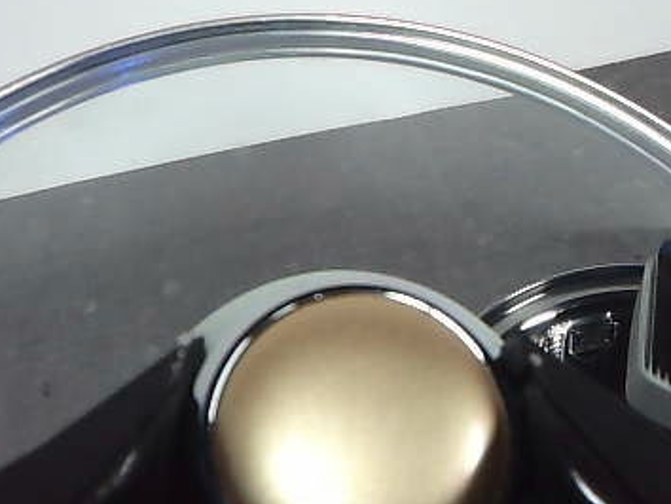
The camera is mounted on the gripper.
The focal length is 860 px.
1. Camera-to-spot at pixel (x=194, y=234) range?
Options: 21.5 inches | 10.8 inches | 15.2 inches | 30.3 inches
30.3 inches
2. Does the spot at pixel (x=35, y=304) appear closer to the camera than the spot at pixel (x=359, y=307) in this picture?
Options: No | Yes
No
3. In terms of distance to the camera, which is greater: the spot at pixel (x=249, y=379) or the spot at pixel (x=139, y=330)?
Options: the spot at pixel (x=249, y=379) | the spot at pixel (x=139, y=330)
the spot at pixel (x=139, y=330)
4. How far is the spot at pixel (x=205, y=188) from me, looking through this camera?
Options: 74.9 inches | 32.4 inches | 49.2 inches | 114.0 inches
32.4 inches
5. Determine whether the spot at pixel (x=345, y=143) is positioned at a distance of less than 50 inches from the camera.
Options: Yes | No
Yes
